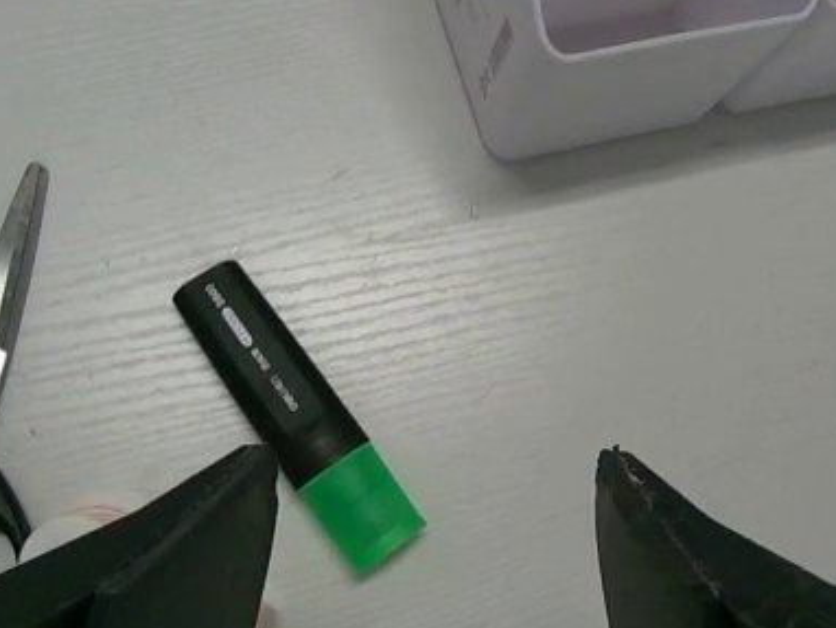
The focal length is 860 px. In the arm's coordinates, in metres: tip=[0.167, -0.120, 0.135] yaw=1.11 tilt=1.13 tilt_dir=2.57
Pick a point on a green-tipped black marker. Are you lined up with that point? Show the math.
Green-tipped black marker: at (298, 412)
Going straight down, the gripper lands at: (358, 511)
Offset right in the picture ≈ -0.019 m
Offset up in the picture ≈ 0.030 m
Picture right, in the arm's axes = (cos(yaw), sin(yaw)) = (cos(1.11), sin(1.11)) = (0.445, 0.896)
Picture up, in the arm's axes = (-sin(yaw), cos(yaw)) = (-0.896, 0.445)
Move = offset right × picture right + offset up × picture up = -0.019 × (0.445, 0.896) + 0.030 × (-0.896, 0.445) = (-0.035, -0.004) m
New position = tip + move = (0.167, -0.120) + (-0.035, -0.004) = (0.132, -0.124) m
Length of the move = √((-0.035)² + (-0.004)²) = 0.035 m
Lined up (within 0.02 m)? 0.035 ≥ 0.02, so no
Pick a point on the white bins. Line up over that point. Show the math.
White bins: at (491, 36)
Going straight down, the gripper lands at: (358, 511)
Offset right in the picture ≈ 0.034 m
Offset up in the picture ≈ 0.146 m
Picture right, in the arm's axes = (cos(yaw), sin(yaw)) = (cos(1.11), sin(1.11)) = (0.445, 0.896)
Picture up, in the arm's axes = (-sin(yaw), cos(yaw)) = (-0.896, 0.445)
Move = offset right × picture right + offset up × picture up = 0.034 × (0.445, 0.896) + 0.146 × (-0.896, 0.445) = (-0.116, 0.095) m
New position = tip + move = (0.167, -0.120) + (-0.116, 0.095) = (0.051, -0.025) m
Length of the move = √((-0.116)² + 0.095²) = 0.150 m
Lined up before the move (within 0.02 m)? 0.150 ≥ 0.02, so no
